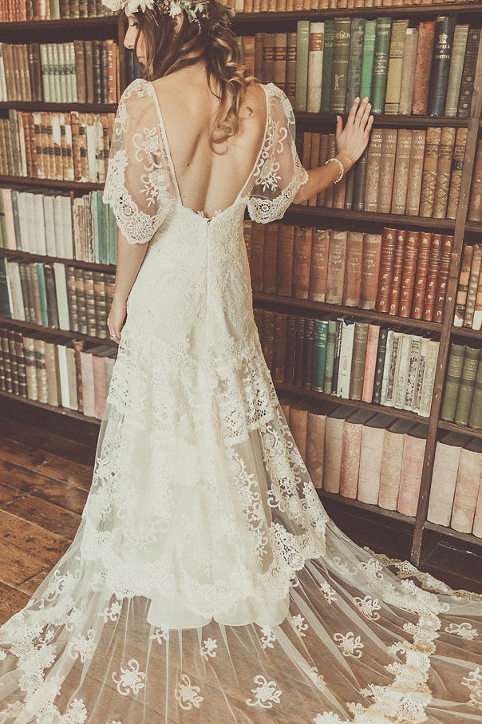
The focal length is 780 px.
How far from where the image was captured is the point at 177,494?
1984 mm

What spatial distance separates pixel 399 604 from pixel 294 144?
1.30 m

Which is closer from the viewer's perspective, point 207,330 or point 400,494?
point 207,330

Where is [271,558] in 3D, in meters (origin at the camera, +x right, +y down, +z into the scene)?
(0.08, 0.52, 2.04)

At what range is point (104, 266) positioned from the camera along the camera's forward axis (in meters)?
3.02

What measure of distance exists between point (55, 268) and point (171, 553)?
5.21 ft

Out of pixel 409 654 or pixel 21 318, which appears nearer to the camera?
pixel 409 654

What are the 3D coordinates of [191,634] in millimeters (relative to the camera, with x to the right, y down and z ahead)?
(-135, 733, 2053)

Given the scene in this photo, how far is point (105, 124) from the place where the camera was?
2.86 m

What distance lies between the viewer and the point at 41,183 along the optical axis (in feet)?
10.3

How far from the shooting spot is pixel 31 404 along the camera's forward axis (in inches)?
138

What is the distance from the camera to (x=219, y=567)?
198 centimetres

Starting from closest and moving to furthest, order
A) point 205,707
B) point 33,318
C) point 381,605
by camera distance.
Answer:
point 205,707 → point 381,605 → point 33,318

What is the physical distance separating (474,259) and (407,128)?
0.50 m

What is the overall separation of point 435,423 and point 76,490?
1.41m

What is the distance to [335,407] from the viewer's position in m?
2.69

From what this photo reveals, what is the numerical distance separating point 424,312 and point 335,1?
918mm

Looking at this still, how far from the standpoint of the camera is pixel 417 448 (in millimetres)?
2453

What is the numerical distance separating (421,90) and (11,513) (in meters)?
1.96

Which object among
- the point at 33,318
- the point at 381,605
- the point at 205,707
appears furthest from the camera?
the point at 33,318

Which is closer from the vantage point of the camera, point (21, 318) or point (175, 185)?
point (175, 185)

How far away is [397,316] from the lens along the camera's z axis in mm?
2425

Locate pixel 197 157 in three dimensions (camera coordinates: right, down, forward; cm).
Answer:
(-10, -47, 186)
